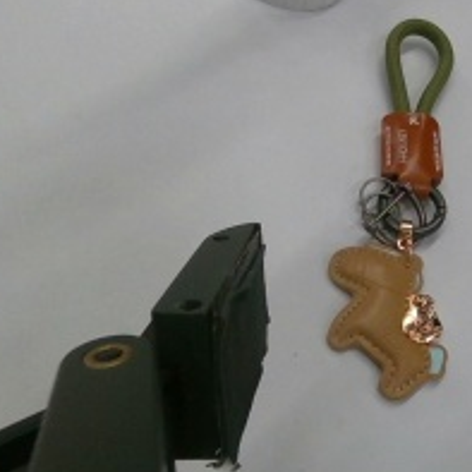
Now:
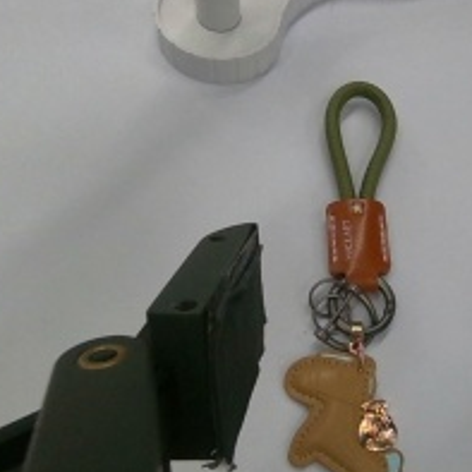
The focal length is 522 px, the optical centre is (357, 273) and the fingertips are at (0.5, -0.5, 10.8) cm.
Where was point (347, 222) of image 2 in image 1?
[403, 131]
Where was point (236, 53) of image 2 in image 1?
out of view
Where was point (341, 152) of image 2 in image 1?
[399, 73]
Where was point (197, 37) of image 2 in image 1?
out of view
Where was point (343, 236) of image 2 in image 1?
[398, 142]
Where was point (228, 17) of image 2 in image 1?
out of view
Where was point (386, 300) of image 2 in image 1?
[437, 206]
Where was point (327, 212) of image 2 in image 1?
[382, 122]
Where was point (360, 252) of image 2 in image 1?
[414, 158]
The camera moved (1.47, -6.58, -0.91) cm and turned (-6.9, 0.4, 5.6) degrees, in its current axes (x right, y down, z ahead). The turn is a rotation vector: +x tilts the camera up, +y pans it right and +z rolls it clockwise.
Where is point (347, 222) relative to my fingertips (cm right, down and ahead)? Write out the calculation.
Same point in image 1: (403, 131)
Lens distortion: small
Corrected for the turn = (403, 131) rotated by (6.9, -0.4, -5.6) degrees = (383, 57)
Shift in y = 57 − 222 = -165 px
Pixels from centre = 57 − 273 = -216 px
Depth = (focal length × move down − pixels from centre × move ahead) ÷ shift = (522 × (-6.58) − (-216) × (-0.91)) ÷ (-165) = (-3434.76 − 196.56) ÷ (-165) = -3631.32 ÷ (-165) = 22.0 cm
Right of the camera = (x − centre x) × depth ÷ focal length = (347 − 357) × 22.0 ÷ 522 = -0.4 cm
Down from the camera = (y − centre y) × depth ÷ focal length = (222 − 273) × 22.0 ÷ 522 = -2.1 cm
Offset = (right, down, depth) − fingertips = (-0.4, -2.1, 22.0) − (0.5, -0.5, 10.8) = (-0.9, -1.6, 11.2) cm
Between the fingers? no
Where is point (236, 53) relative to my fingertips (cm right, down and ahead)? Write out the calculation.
Same point in image 1: out of view, so can't triangulate
Depth ≈ 23.7 cm
Right of the camera = (x − centre x) × depth ÷ focal length = (236 − 357) × 23.7 ÷ 522 = -5.5 cm
Down from the camera = (y − centre y) × depth ÷ focal length = (53 − 273) × 23.7 ÷ 522 = -10.0 cm
Offset = (right, down, depth) − fingertips = (-5.5, -10.0, 23.7) − (0.5, -0.5, 10.8) = (-6.0, -9.5, 12.9) cm
Between the fingers? no
